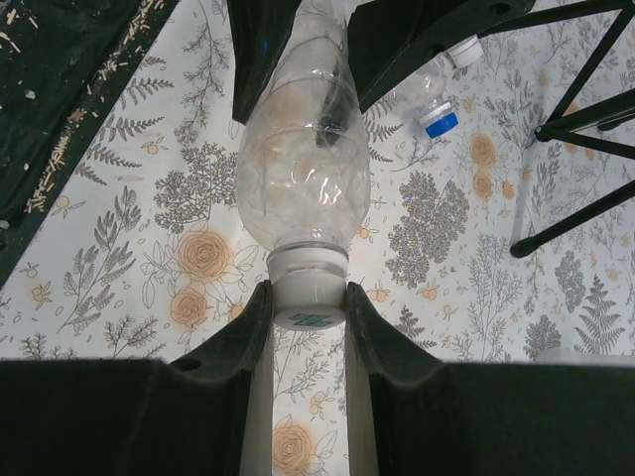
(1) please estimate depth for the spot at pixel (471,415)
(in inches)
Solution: About 1.3 inches
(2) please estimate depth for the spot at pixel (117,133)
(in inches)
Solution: About 11.4 inches
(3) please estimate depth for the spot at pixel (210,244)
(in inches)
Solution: About 12.1 inches
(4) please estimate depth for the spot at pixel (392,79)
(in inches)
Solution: About 7.3 inches
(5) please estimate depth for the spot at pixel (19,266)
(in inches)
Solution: About 10.2 inches
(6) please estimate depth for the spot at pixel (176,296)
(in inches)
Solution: About 11.6 inches
